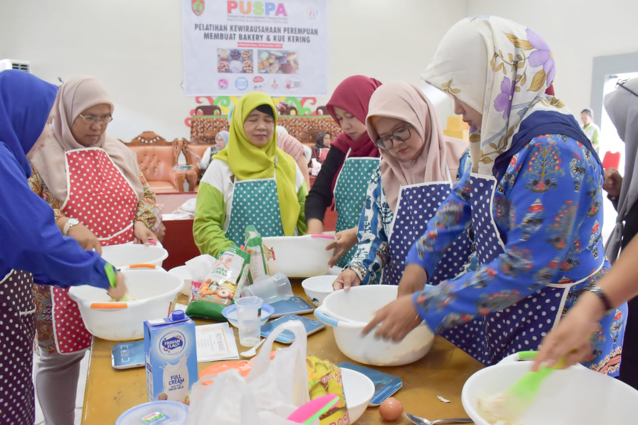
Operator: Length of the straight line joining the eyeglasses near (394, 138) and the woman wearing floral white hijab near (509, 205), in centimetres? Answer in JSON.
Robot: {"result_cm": 68.2}
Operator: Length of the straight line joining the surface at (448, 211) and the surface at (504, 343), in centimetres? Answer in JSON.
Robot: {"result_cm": 39.9}
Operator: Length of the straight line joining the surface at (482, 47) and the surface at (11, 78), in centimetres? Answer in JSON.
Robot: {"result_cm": 138.9}
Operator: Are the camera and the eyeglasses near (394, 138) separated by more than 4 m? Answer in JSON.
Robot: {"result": false}
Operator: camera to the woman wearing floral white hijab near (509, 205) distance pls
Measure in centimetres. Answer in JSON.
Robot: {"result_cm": 171.5}
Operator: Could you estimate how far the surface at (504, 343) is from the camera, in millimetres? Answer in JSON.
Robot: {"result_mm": 1822}
